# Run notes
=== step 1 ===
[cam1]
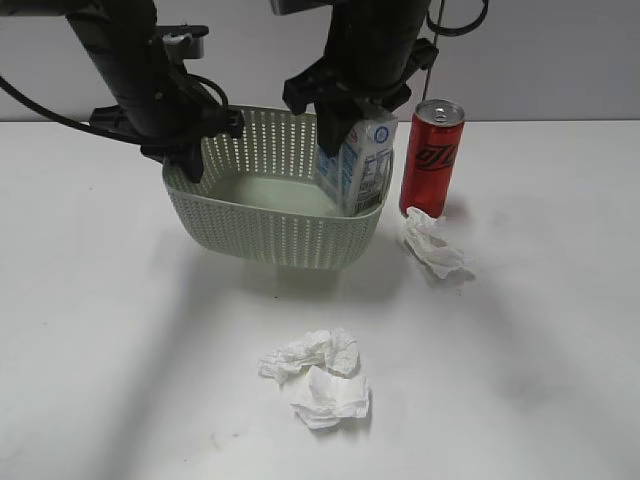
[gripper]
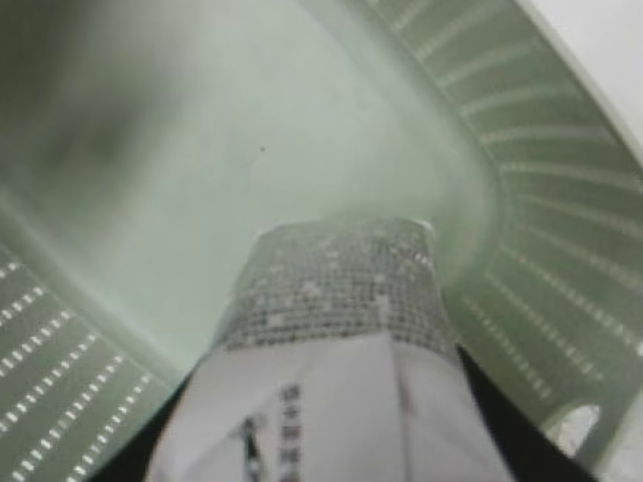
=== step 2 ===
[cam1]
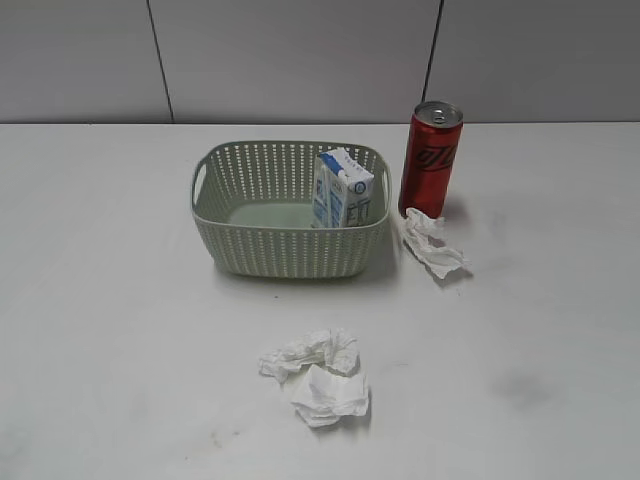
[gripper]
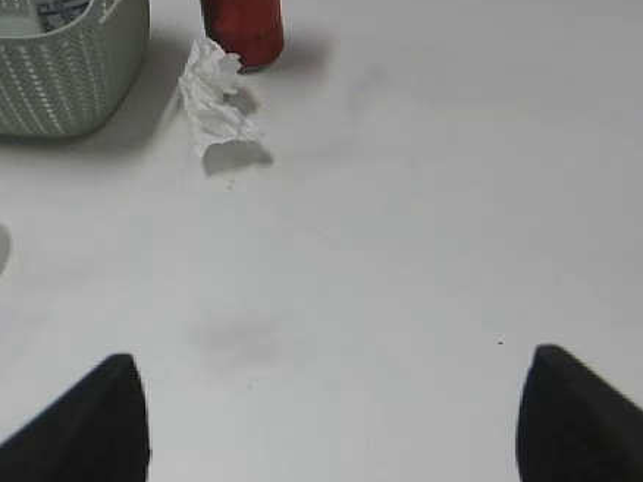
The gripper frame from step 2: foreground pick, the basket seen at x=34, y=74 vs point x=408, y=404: point x=408, y=404
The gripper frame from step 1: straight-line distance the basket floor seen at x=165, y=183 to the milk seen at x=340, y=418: 22 cm
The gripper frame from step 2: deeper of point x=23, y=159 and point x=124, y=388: point x=23, y=159
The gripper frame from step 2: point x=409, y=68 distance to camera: 54 cm
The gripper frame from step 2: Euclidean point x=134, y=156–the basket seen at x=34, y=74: 8 cm
